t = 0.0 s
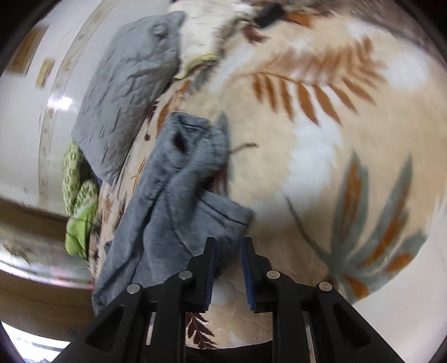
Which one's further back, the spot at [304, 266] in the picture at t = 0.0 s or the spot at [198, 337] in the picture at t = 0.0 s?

spot at [198, 337] in the picture at t = 0.0 s

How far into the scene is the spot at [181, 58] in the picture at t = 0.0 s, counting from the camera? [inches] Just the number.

12.8

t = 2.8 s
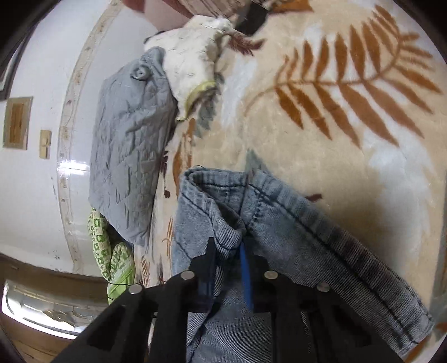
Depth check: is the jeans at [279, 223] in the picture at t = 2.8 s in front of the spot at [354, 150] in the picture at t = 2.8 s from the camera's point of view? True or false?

false

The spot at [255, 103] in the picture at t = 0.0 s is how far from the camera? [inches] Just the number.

6.6

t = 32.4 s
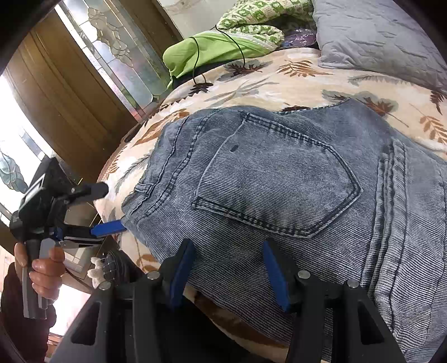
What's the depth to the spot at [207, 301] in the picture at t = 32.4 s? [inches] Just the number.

5.3

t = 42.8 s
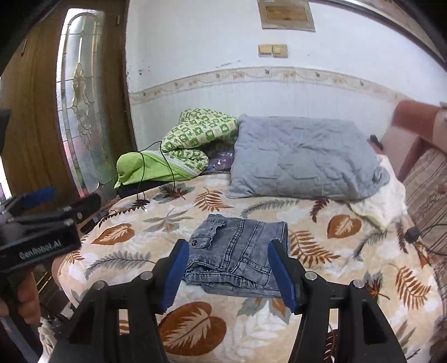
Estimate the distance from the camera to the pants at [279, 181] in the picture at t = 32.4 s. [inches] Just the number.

5.0

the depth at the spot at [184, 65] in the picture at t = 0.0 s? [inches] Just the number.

12.8

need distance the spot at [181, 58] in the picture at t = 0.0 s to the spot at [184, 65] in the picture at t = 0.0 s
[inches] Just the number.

1.2

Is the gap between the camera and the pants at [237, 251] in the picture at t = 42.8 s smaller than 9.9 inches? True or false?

false

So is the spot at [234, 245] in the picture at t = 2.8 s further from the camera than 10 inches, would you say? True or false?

false

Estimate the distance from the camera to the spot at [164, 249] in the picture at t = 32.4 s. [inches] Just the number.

5.3

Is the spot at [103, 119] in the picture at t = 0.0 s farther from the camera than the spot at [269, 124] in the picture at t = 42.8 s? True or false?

false

